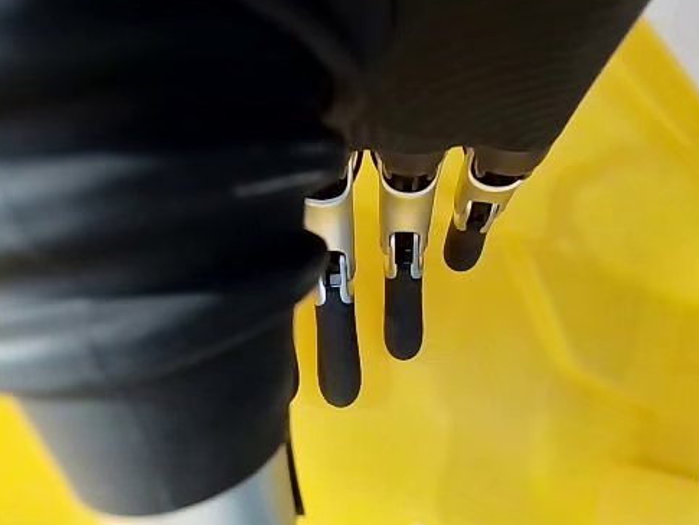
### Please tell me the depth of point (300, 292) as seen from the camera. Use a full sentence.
Seen from the camera, point (300, 292) lies at a depth of 5.9 centimetres.

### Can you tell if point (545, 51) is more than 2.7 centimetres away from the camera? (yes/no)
yes

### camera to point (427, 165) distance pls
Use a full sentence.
The estimated depth of point (427, 165) from the camera is 11.3 centimetres.

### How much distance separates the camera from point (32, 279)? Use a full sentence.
The depth of point (32, 279) is 4.8 centimetres.

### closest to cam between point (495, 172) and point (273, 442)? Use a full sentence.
In the depth comparison of point (495, 172) and point (273, 442), the closer one is point (273, 442).

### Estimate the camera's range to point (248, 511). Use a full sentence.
Point (248, 511) sits 6.3 centimetres from the camera.

